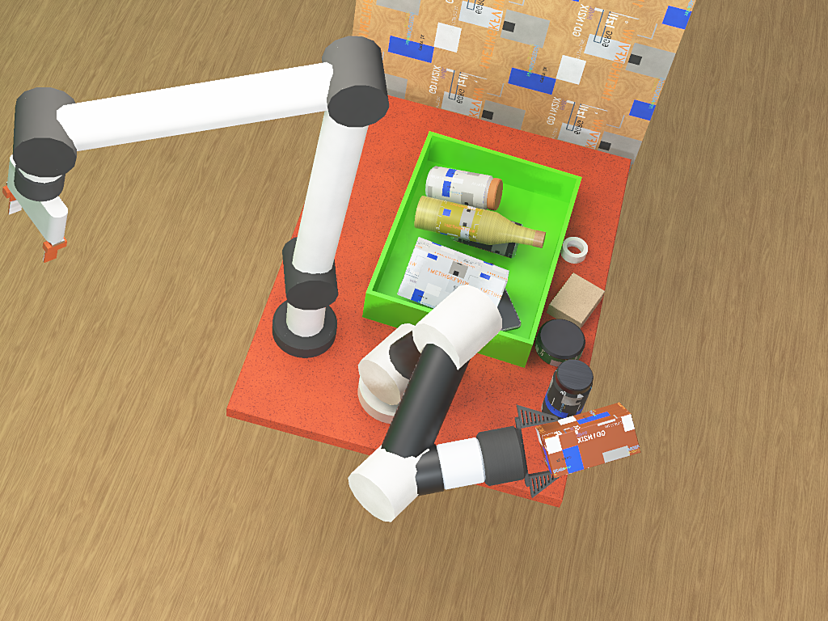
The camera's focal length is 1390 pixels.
the box seen at (447, 273) distance to camera = 2.40 meters
point (442, 225) distance from lens = 2.47 meters
distance camera to point (734, 90) = 4.18 meters
camera depth of the can seen at (559, 341) = 2.44 meters
depth to point (373, 291) = 2.40 meters
depth at the jar seen at (464, 187) = 2.51 meters
